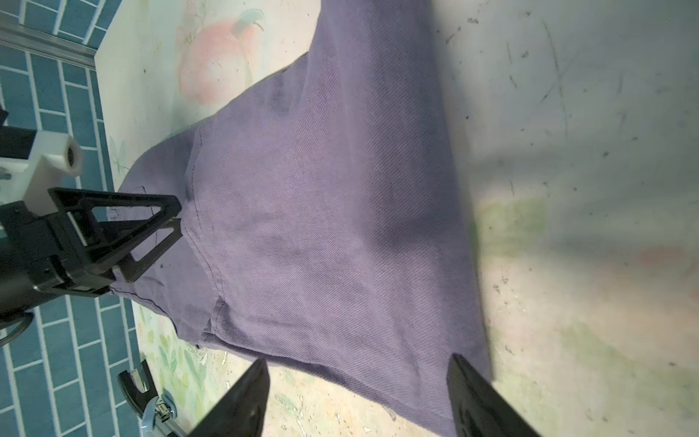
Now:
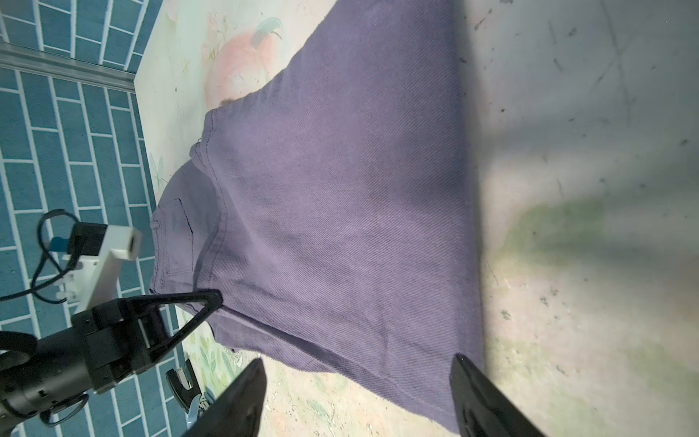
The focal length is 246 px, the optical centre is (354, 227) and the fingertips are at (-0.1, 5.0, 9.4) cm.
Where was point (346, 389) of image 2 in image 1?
[315, 380]
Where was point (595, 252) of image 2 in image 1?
[538, 245]
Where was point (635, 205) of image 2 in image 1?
[570, 206]
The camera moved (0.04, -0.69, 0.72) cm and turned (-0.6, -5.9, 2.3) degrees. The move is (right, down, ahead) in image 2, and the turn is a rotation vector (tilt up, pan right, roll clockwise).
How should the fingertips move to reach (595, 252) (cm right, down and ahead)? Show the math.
Same point in image 1: (538, 245)
Lens distortion: small
Without the rotation = (538, 245) rotated by (0.6, 5.9, -2.3) degrees = (581, 235)
Shift in y = 235 - 252 = -17 px
Pixels from centre = 235 - 227 = 8 px
Depth = (focal length · move down - pixels from centre · move ahead) / shift = (246 · (-0.69) - 8 · 0.72) / (-17) = (-169.74 - 5.76) / (-17) = -175.5 / (-17) = 10.3 cm
Right of the camera = (x - centre x) · depth / focal length = (595 - 354) · 10.3 / 246 = 10.1 cm
Down from the camera = (y - centre y) · depth / focal length = (252 - 227) · 10.3 / 246 = 1.0 cm
From the fingertips = (right, down, depth) - fingertips = (10.1, 1.0, 10.3) - (-0.1, 5.0, 9.4) = (10.2, -4.0, 0.9) cm
Would the fingertips close on that exact spot? no
